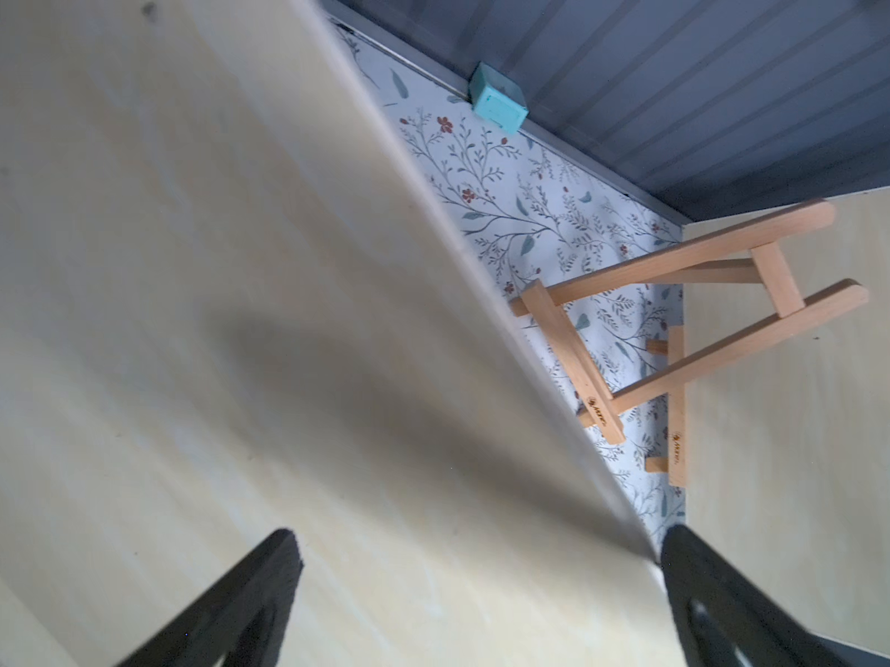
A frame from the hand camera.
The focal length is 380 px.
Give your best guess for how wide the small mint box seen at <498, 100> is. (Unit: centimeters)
7.3 cm
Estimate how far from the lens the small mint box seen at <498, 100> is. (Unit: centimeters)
41.9 cm
